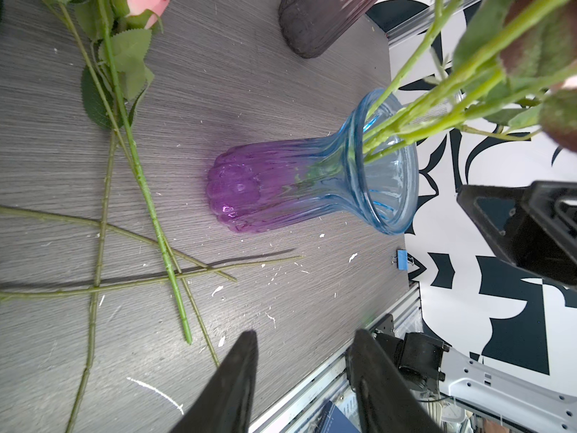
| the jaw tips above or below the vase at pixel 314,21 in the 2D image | Below. |
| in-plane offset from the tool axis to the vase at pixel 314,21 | 0.023 metres right; 0.159 metres up. |
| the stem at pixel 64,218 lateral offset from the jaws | 0.202 metres left. |
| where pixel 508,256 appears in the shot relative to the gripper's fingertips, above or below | Above. |
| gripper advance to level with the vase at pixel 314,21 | 0.390 metres. |
